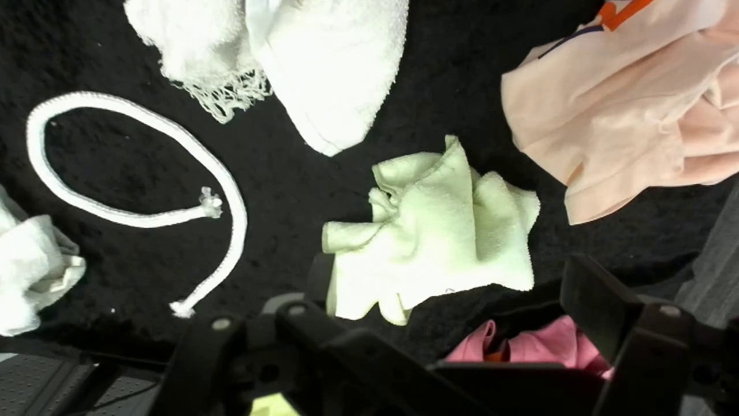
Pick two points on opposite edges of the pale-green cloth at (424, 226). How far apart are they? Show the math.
Physical size ≈ 12.7 cm
Endpoints: (404, 156), (444, 295)
Size in pixels = sqrt((444 - 404)^2 + (295 - 156)^2) = 145 px
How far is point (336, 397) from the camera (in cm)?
9.5
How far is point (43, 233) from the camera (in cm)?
43.1
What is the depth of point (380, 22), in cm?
29.4
